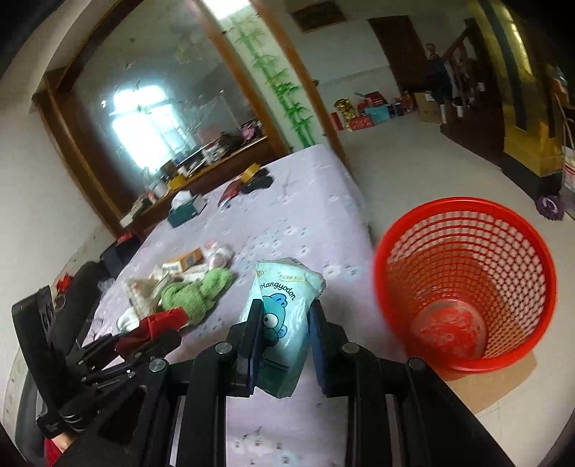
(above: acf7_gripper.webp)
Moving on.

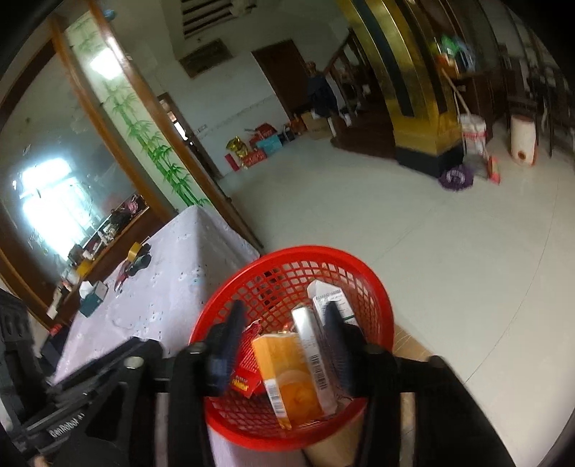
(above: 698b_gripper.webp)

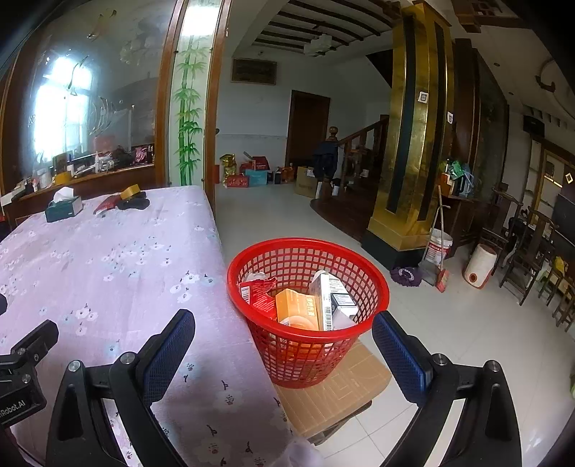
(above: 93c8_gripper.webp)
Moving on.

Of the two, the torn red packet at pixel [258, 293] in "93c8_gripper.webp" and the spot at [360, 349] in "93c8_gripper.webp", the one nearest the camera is the torn red packet at pixel [258, 293] in "93c8_gripper.webp".
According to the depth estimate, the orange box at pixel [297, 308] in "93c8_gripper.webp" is 29.0 cm from the camera.
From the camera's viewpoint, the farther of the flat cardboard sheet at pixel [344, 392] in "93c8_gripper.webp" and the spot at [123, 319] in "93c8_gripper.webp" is the flat cardboard sheet at pixel [344, 392] in "93c8_gripper.webp".
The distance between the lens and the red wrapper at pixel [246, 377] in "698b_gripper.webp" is 21.9 cm.
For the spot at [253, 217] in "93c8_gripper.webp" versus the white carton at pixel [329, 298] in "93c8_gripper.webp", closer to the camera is the white carton at pixel [329, 298] in "93c8_gripper.webp".
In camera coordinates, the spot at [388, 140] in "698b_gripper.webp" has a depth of 184.8 cm.
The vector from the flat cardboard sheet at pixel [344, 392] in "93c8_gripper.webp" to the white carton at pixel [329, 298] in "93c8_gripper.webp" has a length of 17.0 cm.
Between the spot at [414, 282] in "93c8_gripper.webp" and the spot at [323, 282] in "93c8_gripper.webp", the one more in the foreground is the spot at [323, 282] in "93c8_gripper.webp".
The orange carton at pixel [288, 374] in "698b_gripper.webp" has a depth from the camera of 19.3 cm.
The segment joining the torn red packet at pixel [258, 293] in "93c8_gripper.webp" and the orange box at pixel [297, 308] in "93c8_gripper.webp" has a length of 6.1 cm.
